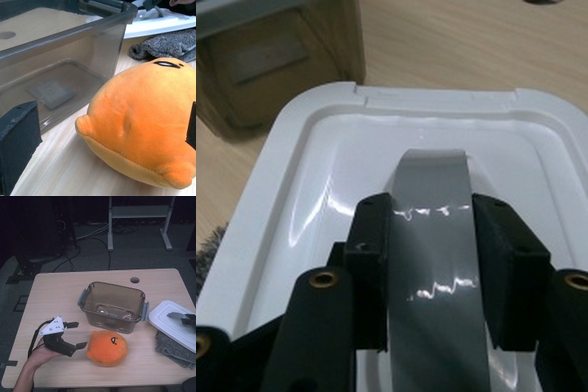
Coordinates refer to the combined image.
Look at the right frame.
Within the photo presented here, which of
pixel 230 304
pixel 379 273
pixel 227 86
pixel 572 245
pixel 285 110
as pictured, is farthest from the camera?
pixel 227 86

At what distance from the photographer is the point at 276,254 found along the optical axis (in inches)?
5.48

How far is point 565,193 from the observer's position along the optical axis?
0.572ft

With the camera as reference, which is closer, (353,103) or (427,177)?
(427,177)

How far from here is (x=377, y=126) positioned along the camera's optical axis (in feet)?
0.635

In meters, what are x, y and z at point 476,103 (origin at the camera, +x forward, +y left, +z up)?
(0.200, -0.048, 0.052)

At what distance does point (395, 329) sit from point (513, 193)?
0.112 meters

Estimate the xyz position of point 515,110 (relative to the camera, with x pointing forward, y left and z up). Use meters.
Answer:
(0.198, -0.069, 0.048)

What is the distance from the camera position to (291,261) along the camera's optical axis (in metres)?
0.137

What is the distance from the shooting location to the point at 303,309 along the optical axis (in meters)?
0.061

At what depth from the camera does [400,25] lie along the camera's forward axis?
33.7cm

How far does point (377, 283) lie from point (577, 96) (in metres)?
0.244

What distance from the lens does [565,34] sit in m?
0.301

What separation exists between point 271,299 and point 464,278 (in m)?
0.067

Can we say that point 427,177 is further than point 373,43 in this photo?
No

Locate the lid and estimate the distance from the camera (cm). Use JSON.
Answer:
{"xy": [572, 172], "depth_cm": 18.1}

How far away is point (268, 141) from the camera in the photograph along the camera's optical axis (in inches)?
6.91

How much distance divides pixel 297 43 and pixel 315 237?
0.136 m
